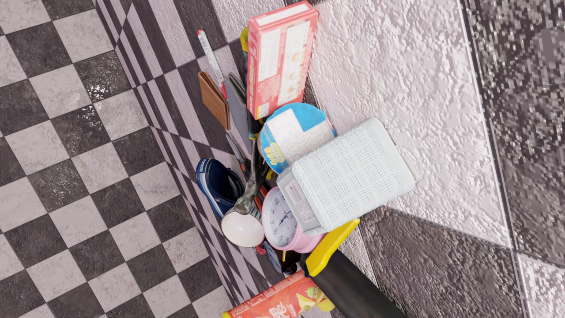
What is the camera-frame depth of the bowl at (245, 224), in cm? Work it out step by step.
Opposite edges: (220, 226), (262, 226)
Physical size parallel to the image plane ≈ 10.7 cm
Size in pixels = 262 − 220 = 42 px
Focal length ≈ 410 px
Distance from the camera = focal length × physical size / size in pixels = 410 × 10.7 / 42 = 104.5 cm
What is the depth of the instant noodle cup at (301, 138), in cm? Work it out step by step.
Opposite edges: (260, 153), (323, 111)
Physical size parallel to the image plane ≈ 10.4 cm
Size in pixels = √((323 − 260)² + (153 − 111)²) = 76 px
Distance from the camera = focal length × physical size / size in pixels = 410 × 10.4 / 76 = 56.1 cm
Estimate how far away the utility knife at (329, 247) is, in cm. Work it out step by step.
Opposite edges: (354, 219), (308, 276)
Physical size parallel to the image plane ≈ 10.7 cm
Size in pixels = √((354 − 308)² + (276 − 219)²) = 73 px
Distance from the camera = focal length × physical size / size in pixels = 410 × 10.7 / 73 = 60.1 cm
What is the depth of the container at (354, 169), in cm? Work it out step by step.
Opposite edges: (292, 212), (399, 151)
Physical size parallel to the image plane ≈ 13.5 cm
Size in pixels = √((399 − 292)² + (212 − 151)²) = 123 px
Distance from the camera = focal length × physical size / size in pixels = 410 × 13.5 / 123 = 45.0 cm
